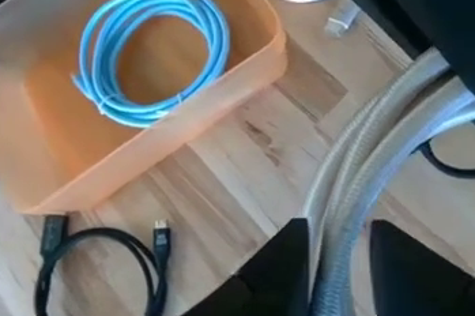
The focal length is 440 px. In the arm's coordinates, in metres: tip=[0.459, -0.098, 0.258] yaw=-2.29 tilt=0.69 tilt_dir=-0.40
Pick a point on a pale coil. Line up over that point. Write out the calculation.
Pale coil: at (144, 38)
Where the gripper would land: (344, 248)
Offset right in the picture ≈ -0.226 m
Offset up in the picture ≈ 0.237 m
Picture right, in the arm's axes = (cos(yaw), sin(yaw)) = (cos(-2.29), sin(-2.29)) = (-0.659, -0.752)
Picture up, in the arm's axes = (-sin(yaw), cos(yaw)) = (0.752, -0.659)
Move = offset right × picture right + offset up × picture up = -0.226 × (-0.659, -0.752) + 0.237 × (0.752, -0.659) = (0.327, 0.014) m
New position = tip + move = (0.459, -0.098) + (0.327, 0.014) = (0.786, -0.084) m
Length of the move = √(0.327² + 0.014²) = 0.327 m
Lined up before moving (within 0.02 m)? 0.327 ≥ 0.02, so no
